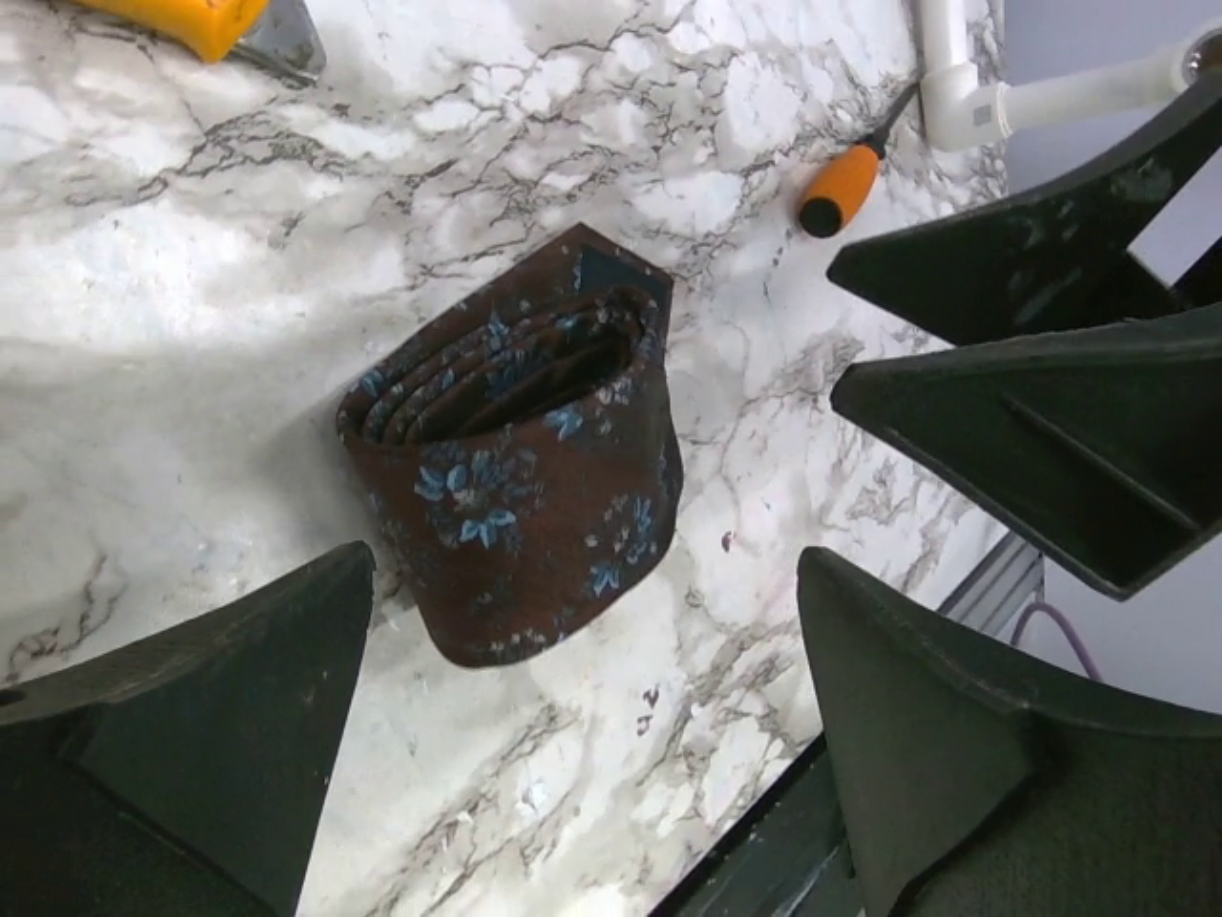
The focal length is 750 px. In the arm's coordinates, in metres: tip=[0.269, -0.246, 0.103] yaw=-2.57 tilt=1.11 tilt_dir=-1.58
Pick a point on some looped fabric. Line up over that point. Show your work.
Looped fabric: at (510, 440)
Where the gripper would land: (453, 544)
Gap right in the picture ≈ 0.005 m
Gap up in the picture ≈ 0.024 m
Picture right, in the arm's axes = (cos(yaw), sin(yaw)) = (cos(-2.57), sin(-2.57)) = (-0.841, -0.541)
Picture up, in the arm's axes = (-sin(yaw), cos(yaw)) = (0.541, -0.841)
Move = gap right * picture right + gap up * picture up = 0.005 * (-0.841, -0.541) + 0.024 * (0.541, -0.841) = (0.009, -0.023) m
New position = tip + move = (0.269, -0.246) + (0.009, -0.023) = (0.278, -0.269) m
Length of the move = sqrt(0.009^2 + (-0.023)^2) = 0.025 m
Already lined up (within 0.02 m)? 0.025 >= 0.02, so no
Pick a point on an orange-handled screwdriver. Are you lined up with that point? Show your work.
Orange-handled screwdriver: at (837, 191)
Where the gripper would land: (453, 544)
Gap right in the picture ≈ 0.240 m
Gap up in the picture ≈ 0.148 m
Picture right, in the arm's axes = (cos(yaw), sin(yaw)) = (cos(-2.57), sin(-2.57)) = (-0.841, -0.541)
Picture up, in the arm's axes = (-sin(yaw), cos(yaw)) = (0.541, -0.841)
Move = gap right * picture right + gap up * picture up = 0.240 * (-0.841, -0.541) + 0.148 * (0.541, -0.841) = (-0.122, -0.254) m
New position = tip + move = (0.269, -0.246) + (-0.122, -0.254) = (0.147, -0.500) m
Length of the move = sqrt((-0.122)^2 + (-0.254)^2) = 0.282 m
Lined up (within 0.02 m)? 0.282 >= 0.02, so no
